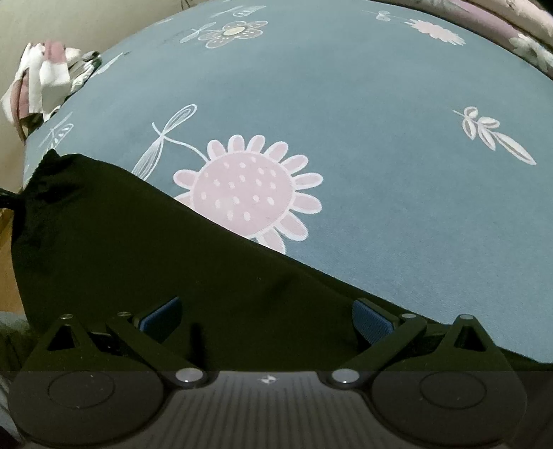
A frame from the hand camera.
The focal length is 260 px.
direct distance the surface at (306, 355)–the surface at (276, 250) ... 8 cm
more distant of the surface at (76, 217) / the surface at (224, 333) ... the surface at (76, 217)
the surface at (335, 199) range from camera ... 21 cm
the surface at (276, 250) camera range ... 19 cm
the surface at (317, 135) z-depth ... 25 cm
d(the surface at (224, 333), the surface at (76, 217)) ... 22 cm
